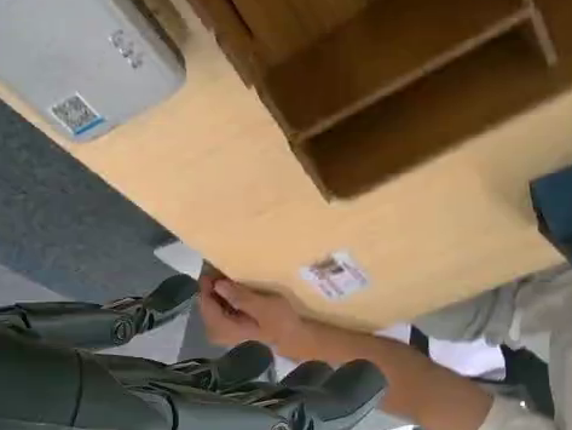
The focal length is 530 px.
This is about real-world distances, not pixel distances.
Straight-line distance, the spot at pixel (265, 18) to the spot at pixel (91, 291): 1834 mm.
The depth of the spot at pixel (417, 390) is 693 mm.
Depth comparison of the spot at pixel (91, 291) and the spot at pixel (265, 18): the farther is the spot at pixel (91, 291).
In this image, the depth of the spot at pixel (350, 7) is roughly 254 mm.
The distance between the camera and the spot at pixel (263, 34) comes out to 257 mm.
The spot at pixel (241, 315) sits 550 mm from the camera.
